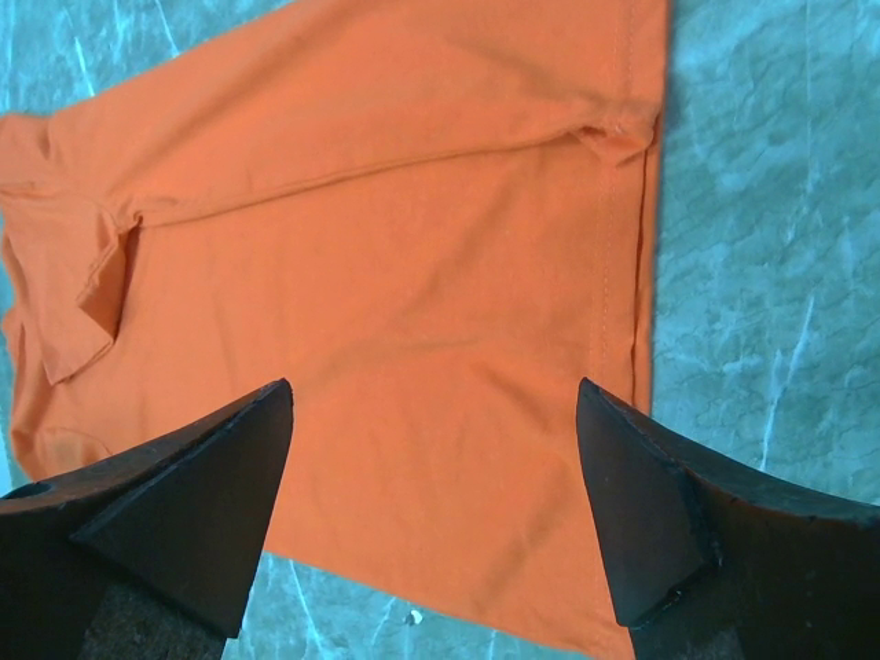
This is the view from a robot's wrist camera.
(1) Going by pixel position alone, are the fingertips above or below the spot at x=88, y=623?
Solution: above
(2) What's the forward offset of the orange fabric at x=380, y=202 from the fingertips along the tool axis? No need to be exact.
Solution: around 15 cm
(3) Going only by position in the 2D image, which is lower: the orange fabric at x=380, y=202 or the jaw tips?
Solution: the jaw tips
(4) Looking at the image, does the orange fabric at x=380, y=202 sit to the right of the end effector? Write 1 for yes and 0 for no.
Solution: 0
